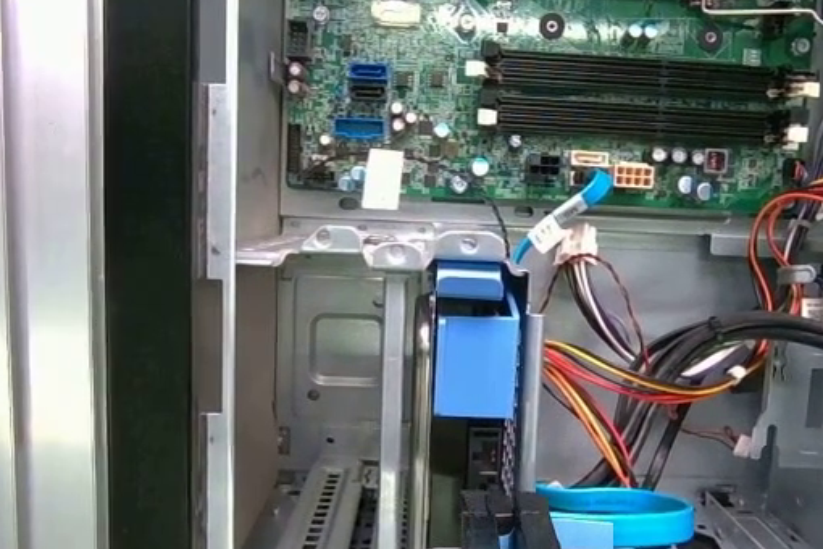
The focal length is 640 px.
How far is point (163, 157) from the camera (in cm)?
13.8
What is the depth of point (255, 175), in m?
0.257
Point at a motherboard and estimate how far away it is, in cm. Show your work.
Position in the image: (502, 31)
Opposite edges: (287, 26), (811, 49)
Span in pixels = √((811 - 287)² + (49 - 26)²) = 525 px
True span ≈ 24.0 cm
Depth = focal length · true span / span in pixels = 640 · 24.0 / 525 = 29.3 cm
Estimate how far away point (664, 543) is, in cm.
16.1
